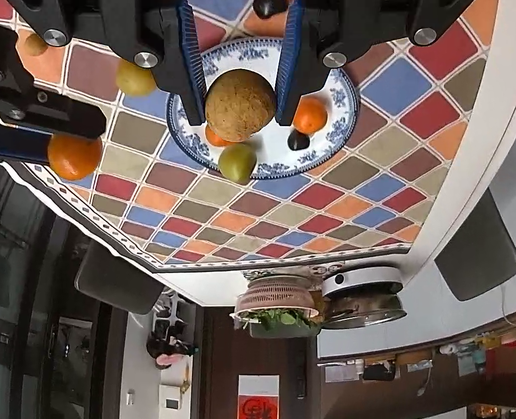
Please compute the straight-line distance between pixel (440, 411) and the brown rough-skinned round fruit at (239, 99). roughly 88.5 inches
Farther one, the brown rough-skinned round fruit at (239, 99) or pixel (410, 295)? pixel (410, 295)
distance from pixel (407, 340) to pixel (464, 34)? roughly 76.0 inches
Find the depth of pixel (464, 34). roughly 9.0 inches
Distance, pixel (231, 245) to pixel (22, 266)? roughly 48.7 inches
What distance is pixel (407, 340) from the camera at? roughly 66.0 inches
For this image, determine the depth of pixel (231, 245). roughly 26.7 inches
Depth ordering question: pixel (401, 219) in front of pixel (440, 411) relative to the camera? yes
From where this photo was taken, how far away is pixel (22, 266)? roughly 46.5 inches
